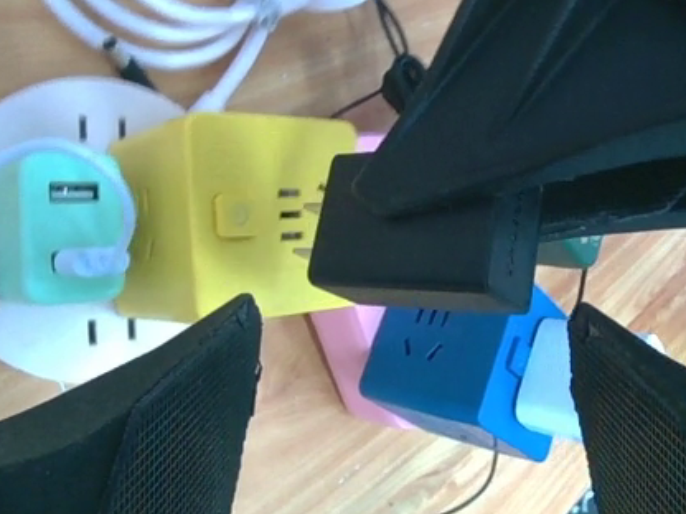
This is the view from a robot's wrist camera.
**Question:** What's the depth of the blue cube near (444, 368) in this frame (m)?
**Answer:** Maybe 0.265 metres.

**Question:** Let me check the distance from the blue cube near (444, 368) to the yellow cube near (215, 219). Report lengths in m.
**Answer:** It's about 0.111 metres.

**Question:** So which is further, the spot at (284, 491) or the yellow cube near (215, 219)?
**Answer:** The spot at (284, 491), I'd say.

